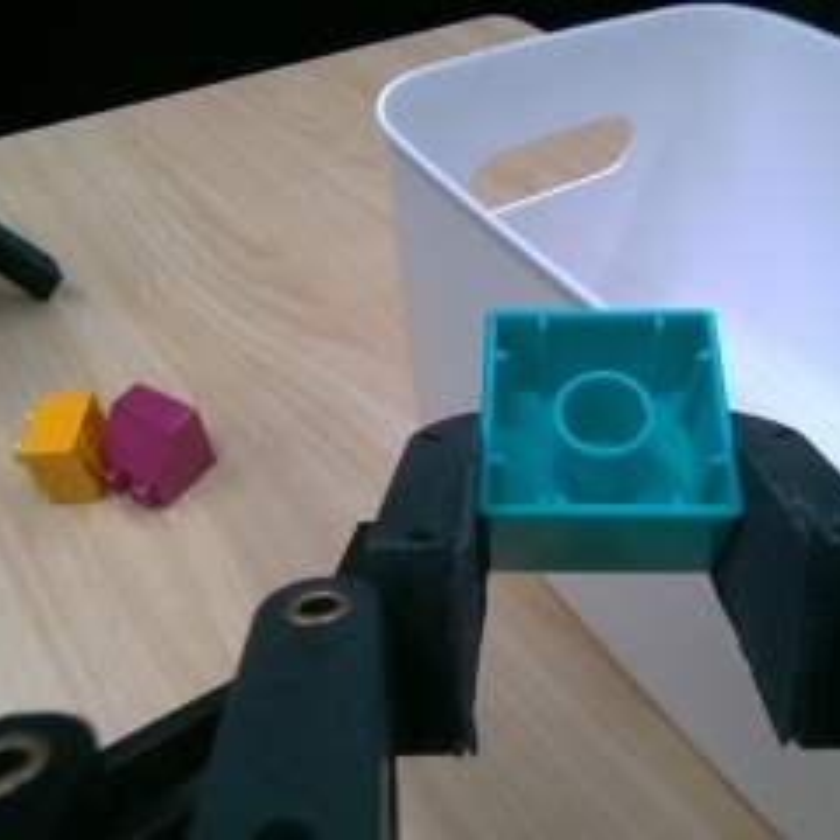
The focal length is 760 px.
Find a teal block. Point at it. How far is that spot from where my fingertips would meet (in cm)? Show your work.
Where the fingertips would meet: pixel (597, 464), depth: about 11.2 cm
Teal block: pixel (607, 481), depth: about 8.9 cm
Forward = object depth - fingertip depth = 8.9 - 11.2 = -2.3 cm
Right of the fingertips: about -0.1 cm
Down from the fingertips: about 0.1 cm
Straight-line distance = sqrt(forward^2 + right^2 + down^2) = sqrt((-2.3)^2 + (-0.1)^2 + 0.1^2) = 2.3 cm
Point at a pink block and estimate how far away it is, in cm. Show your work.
Position in the image: (155, 442)
Edges: (132, 495), (178, 404)
Size in the image = sqrt((178 - 132)^2 + (495 - 404)^2) = 102 px
Physical size: about 3.9 cm
Distance from the camera = focal length * physical size / size in the image = 760 * 3.9 / 102 = 29.1 cm
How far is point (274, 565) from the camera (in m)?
0.28
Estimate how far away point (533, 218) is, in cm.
31.3
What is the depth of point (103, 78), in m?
0.90
